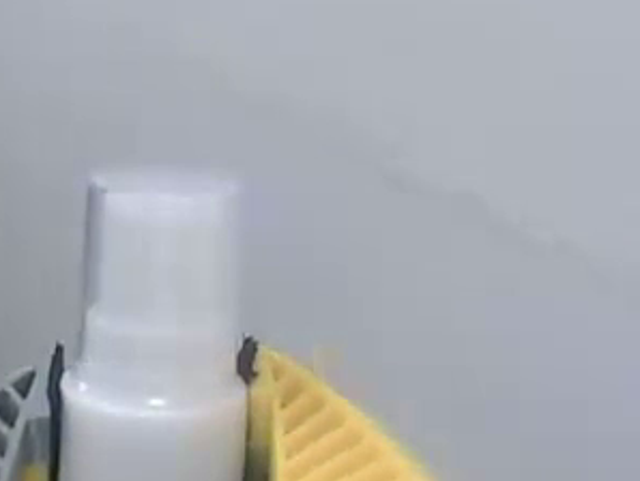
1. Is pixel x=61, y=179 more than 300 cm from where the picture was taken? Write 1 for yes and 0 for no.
0
